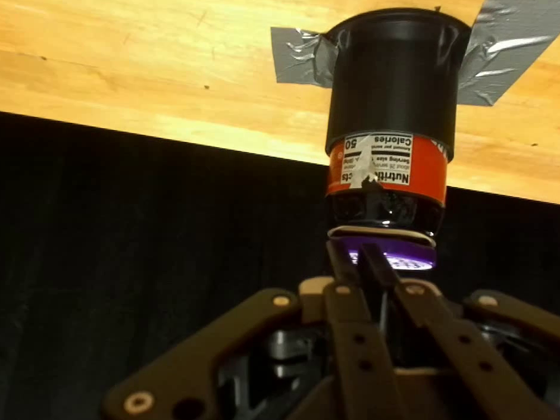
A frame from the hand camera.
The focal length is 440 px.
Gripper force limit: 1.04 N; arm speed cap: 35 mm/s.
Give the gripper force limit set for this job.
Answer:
1.04 N
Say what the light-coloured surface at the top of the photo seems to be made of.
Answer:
Light-coloured wood
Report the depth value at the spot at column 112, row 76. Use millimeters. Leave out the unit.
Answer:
371
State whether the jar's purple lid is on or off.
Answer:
The lid appears to be on the jar.
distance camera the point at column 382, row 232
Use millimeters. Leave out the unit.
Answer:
242
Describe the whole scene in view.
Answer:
A dark gripper reaches toward a jar with a red label and a purple lid. The jar sits in a black cylindrical holder taped to a light wooden surface, and the area beyond the wood is very dark.
